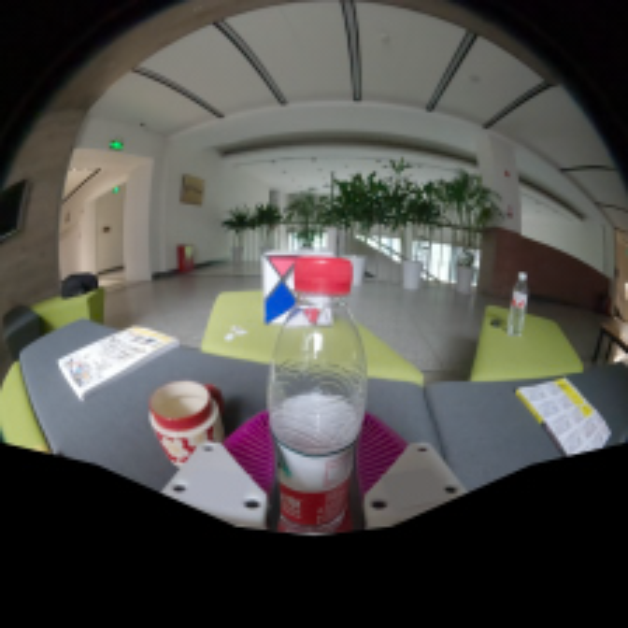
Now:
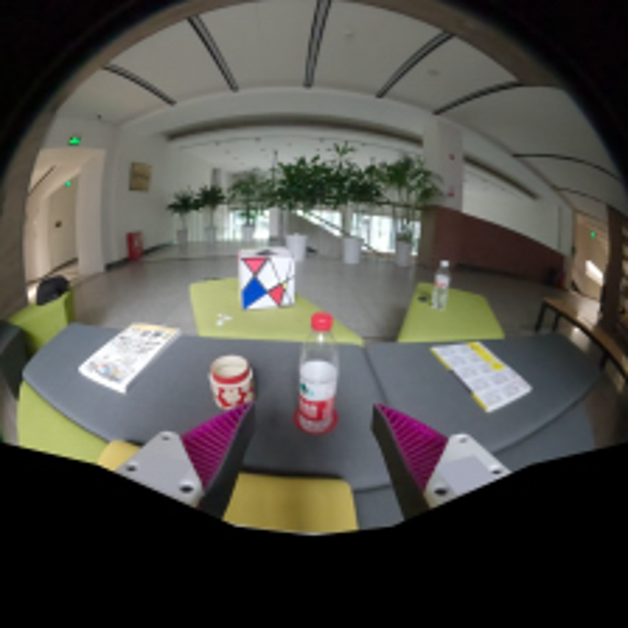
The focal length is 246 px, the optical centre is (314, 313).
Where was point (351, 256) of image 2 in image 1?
[411, 281]
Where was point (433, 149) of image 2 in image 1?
[488, 167]
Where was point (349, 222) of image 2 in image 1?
[408, 247]
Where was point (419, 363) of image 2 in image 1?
[502, 413]
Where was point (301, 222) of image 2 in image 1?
[359, 245]
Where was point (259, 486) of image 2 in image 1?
out of view
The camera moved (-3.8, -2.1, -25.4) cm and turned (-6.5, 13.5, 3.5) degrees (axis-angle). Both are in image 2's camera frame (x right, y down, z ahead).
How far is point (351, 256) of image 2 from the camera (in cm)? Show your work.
Same point in image 1: (411, 281)
Lens distortion: too large to triangulate
Estimated depth ≈ 373.7 cm
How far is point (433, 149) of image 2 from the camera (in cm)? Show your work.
Same point in image 1: (488, 167)
Lens distortion: too large to triangulate
Estimated depth ≈ 335.7 cm
